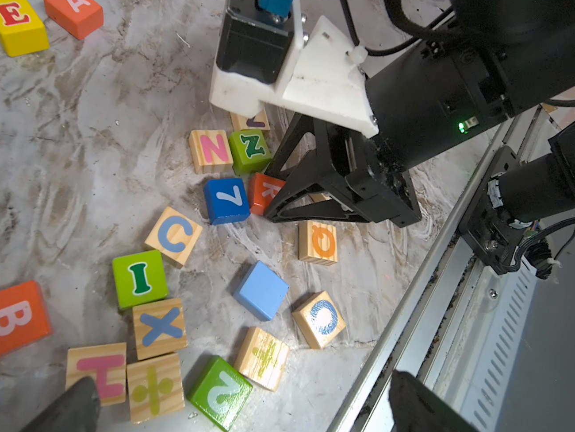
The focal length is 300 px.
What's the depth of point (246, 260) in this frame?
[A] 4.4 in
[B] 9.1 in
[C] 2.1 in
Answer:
B
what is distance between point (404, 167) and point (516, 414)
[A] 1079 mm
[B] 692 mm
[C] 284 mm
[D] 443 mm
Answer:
C
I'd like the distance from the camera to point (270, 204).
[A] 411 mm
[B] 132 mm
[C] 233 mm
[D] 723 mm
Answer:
C
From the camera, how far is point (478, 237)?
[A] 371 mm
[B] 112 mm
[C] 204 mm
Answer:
A
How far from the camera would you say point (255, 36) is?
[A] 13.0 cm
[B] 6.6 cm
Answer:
A
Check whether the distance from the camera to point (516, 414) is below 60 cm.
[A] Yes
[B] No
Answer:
A
